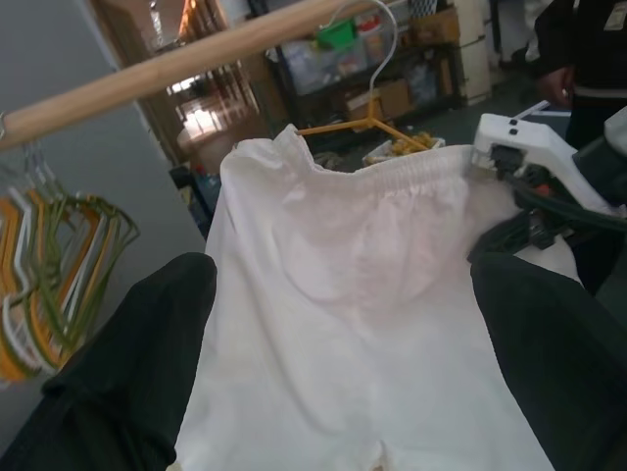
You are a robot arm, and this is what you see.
[request] What's nearer the camera in this picture, point 504,132 or point 545,46?
[reply] Point 504,132
[request] Between point 191,286 and point 542,161, how much farther out is the latter? (in meters) No need to be exact.
[reply] 0.18 meters
[request] Please tell me the depth of point 331,285 as seen from the camera. (in meters) No need to be exact.
[reply] 0.34 meters
[request] What distance is point 549,25 from the camera at? (in meters) No need to be exact.
[reply] 0.84 meters
